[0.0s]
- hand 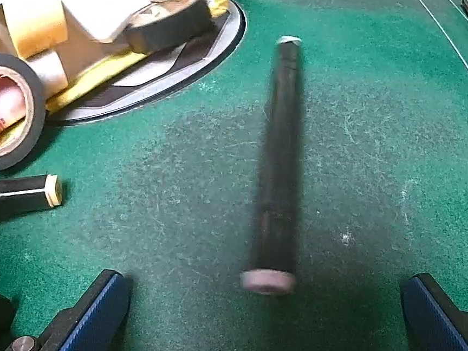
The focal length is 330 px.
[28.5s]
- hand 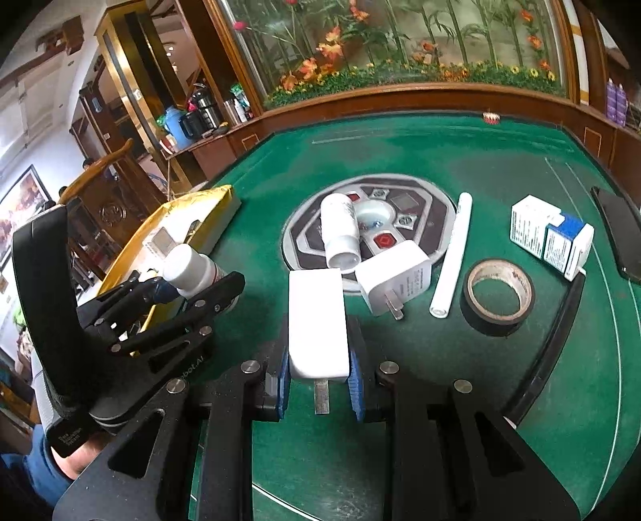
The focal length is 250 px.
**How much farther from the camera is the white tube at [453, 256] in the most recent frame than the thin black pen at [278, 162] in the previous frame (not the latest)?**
2.6 centimeters

